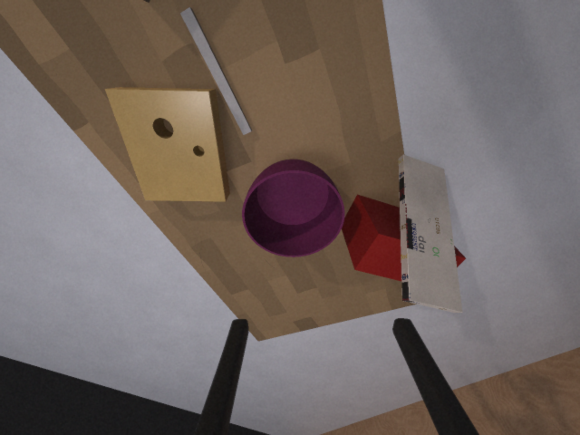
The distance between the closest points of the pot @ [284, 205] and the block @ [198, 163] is 2.7 centimeters.
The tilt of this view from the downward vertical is 33 deg.
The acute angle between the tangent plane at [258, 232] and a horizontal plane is 87 deg.
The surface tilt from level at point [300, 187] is 0 deg.
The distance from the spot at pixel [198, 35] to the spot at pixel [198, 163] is 11.1 centimeters.
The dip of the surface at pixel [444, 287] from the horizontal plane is 56 deg.
